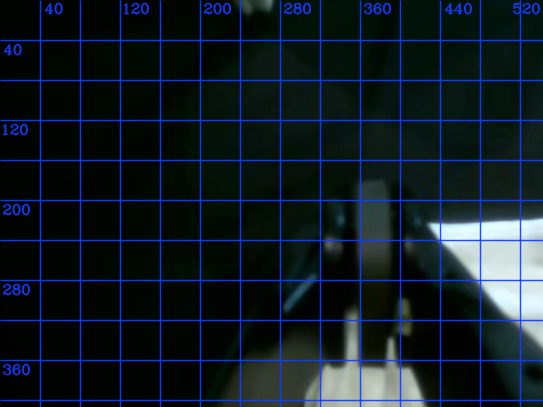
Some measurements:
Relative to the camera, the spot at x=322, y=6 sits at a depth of 27.2 centimeters.
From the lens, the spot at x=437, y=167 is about 24.0 centimeters away.
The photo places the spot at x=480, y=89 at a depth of 24.1 centimeters.
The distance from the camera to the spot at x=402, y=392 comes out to 21.8 centimeters.
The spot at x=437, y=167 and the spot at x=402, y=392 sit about 12.9 centimeters from each other.
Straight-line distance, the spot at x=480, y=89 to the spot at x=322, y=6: 10.9 centimeters.
